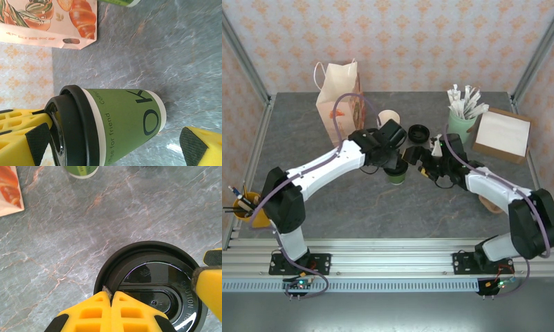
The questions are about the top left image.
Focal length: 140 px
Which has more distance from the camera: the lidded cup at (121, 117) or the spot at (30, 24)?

The spot at (30, 24)

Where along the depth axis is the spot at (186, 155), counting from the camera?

8.6 cm

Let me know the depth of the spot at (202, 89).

15.3 cm

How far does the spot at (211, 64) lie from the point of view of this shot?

14.6 cm

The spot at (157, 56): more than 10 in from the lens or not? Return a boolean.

False

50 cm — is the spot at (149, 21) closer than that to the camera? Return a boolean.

True

